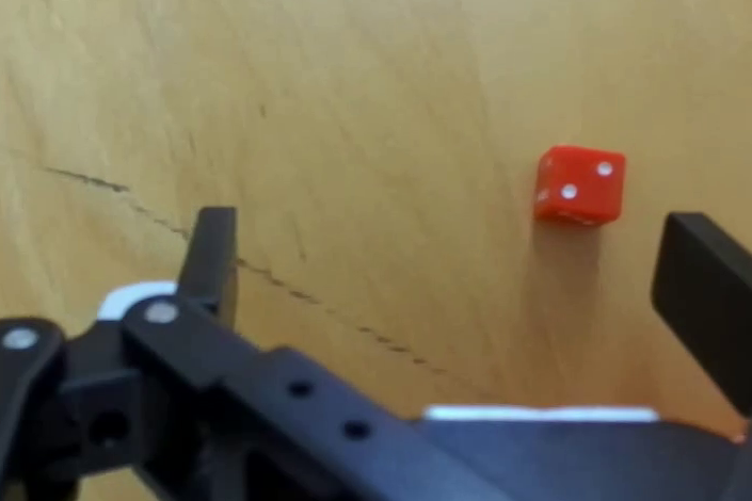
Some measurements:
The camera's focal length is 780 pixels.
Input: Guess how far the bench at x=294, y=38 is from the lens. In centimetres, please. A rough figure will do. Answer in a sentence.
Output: From where the picture was taken, the bench at x=294, y=38 is about 20 cm away.
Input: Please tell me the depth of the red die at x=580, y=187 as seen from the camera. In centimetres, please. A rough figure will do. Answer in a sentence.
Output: The camera sees the red die at x=580, y=187 at a depth of 17 cm.
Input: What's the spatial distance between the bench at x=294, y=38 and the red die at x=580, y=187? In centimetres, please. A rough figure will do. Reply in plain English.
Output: Straight-line distance, the bench at x=294, y=38 to the red die at x=580, y=187: 8 cm.
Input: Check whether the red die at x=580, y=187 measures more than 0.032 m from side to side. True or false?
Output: false
